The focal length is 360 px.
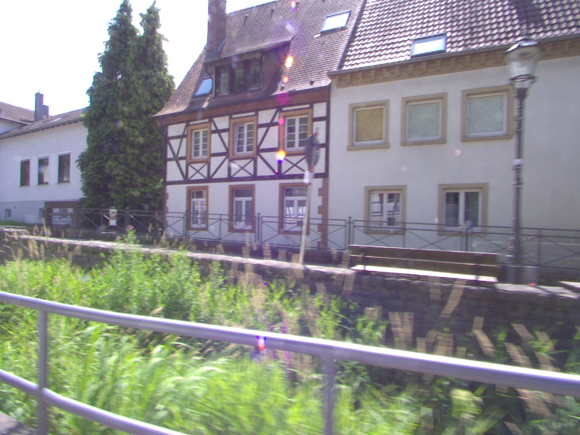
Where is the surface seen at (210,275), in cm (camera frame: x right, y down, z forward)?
(-154, 108, 692)

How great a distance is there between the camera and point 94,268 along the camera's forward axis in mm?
8184

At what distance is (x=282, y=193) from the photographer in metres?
14.2

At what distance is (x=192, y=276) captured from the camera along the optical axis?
22.2ft

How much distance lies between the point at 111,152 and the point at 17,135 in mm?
12183

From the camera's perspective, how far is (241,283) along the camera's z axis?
22.5 feet

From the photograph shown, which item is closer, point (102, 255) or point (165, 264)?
point (165, 264)

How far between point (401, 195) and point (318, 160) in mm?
6274

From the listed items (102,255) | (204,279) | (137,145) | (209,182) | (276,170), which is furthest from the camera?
(137,145)

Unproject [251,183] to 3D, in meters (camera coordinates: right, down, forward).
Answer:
(-1.57, -1.32, 14.78)

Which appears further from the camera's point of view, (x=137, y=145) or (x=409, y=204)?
(x=137, y=145)

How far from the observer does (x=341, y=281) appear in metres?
5.92

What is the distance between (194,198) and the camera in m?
16.5

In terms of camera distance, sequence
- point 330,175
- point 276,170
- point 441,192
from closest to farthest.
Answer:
point 441,192 < point 330,175 < point 276,170

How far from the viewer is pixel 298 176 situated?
13.9 metres

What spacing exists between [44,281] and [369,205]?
32.4ft

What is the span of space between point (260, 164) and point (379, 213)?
502 cm

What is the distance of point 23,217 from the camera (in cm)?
2487

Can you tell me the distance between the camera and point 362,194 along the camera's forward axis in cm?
1302

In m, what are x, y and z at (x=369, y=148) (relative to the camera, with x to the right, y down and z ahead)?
(2.75, -2.29, 12.87)

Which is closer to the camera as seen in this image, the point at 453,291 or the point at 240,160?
the point at 453,291

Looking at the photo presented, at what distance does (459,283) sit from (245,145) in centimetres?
1131

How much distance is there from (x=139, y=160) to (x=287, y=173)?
8919 mm
